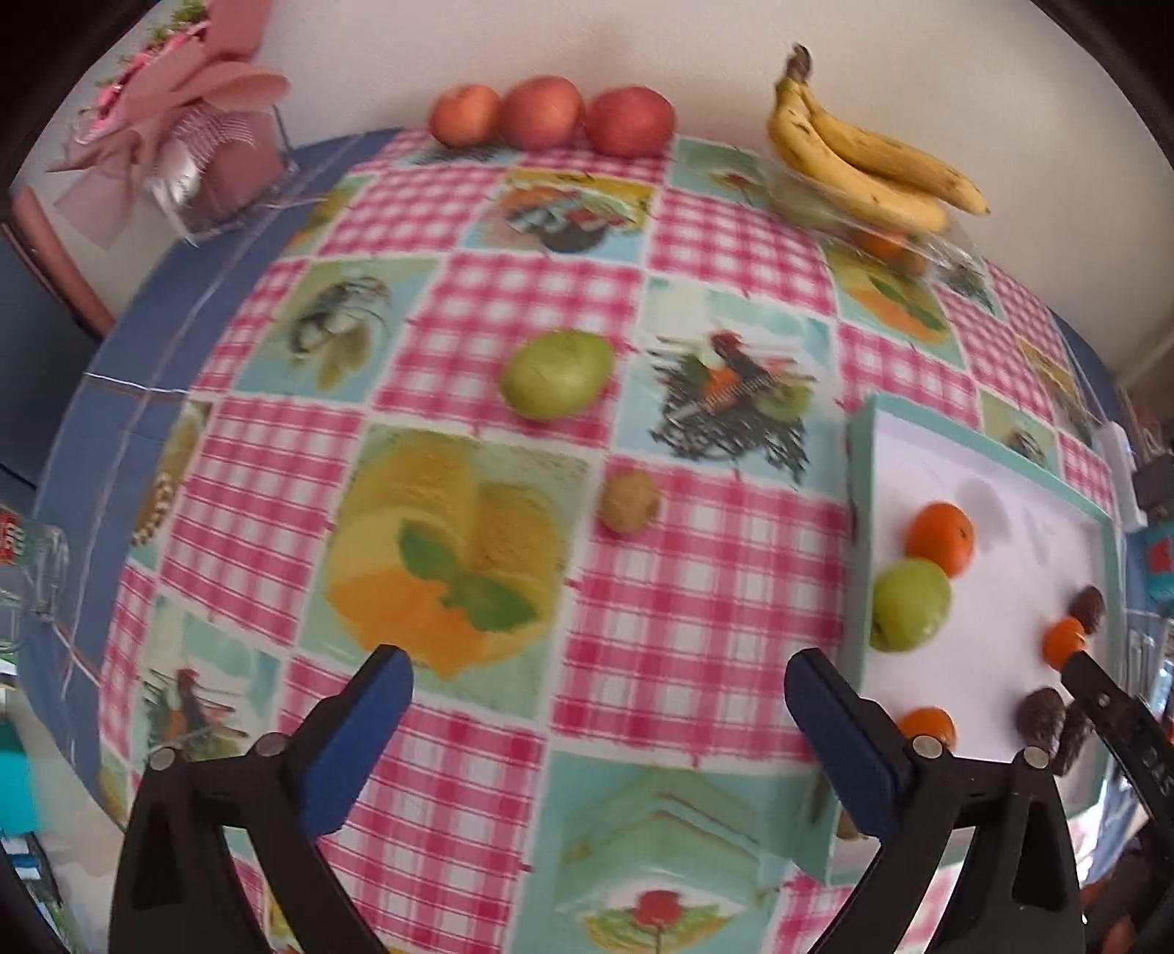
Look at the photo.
Q1. A person facing the same way as the camera: which side of the green fruit at pixel 910,594 is the small round brown fruit at pixel 629,501 on for them, right or left?
A1. Left

Q2. Which way should I push the small round brown fruit at pixel 629,501 to get it closer to the green fruit at pixel 910,594: left or right, from the camera's view?
A2. Right

